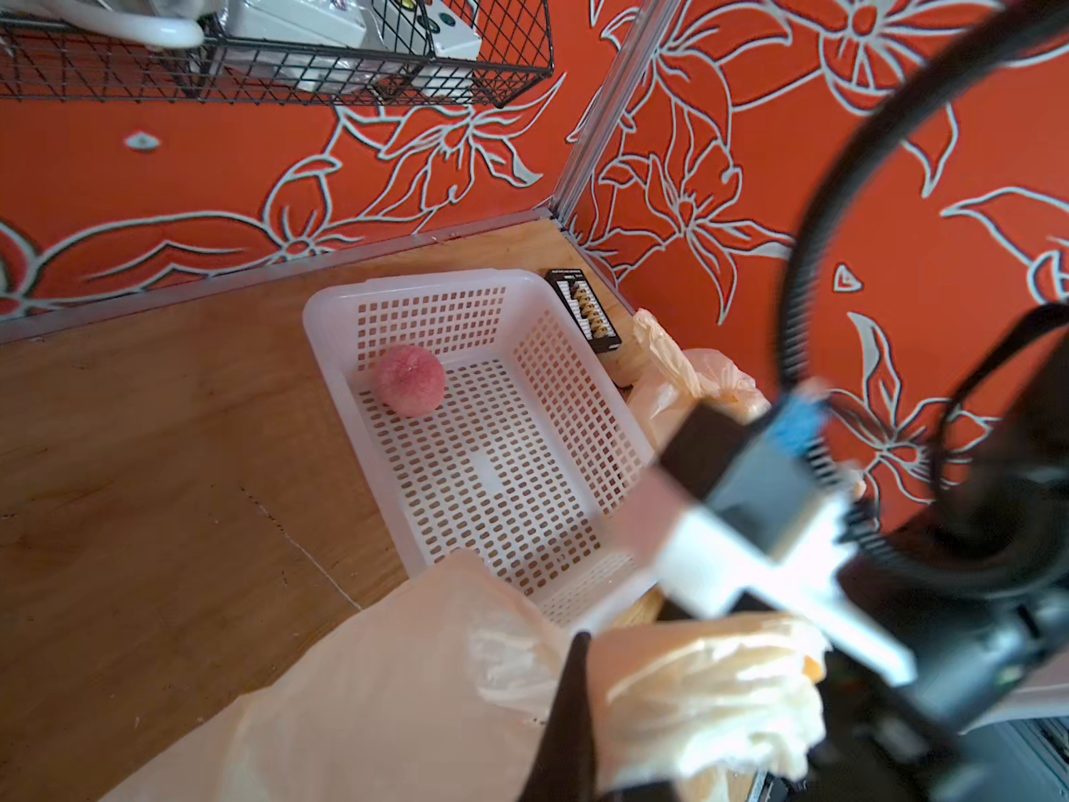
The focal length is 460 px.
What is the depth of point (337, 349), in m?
0.42
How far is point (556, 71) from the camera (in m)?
0.62
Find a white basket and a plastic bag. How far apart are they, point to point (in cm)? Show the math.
White basket: pixel (503, 477), depth ~ 50.6 cm
Plastic bag: pixel (693, 375), depth ~ 47.1 cm
Gap in the image plane ~ 22.8 cm
Depth gap = 50.6 - 47.1 = 3.5 cm
Distance = sqrt(gap in the image plane**2 + depth gap**2) = sqrt(22.8**2 + 3.5**2) = 23.1 cm
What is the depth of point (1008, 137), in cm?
49.8
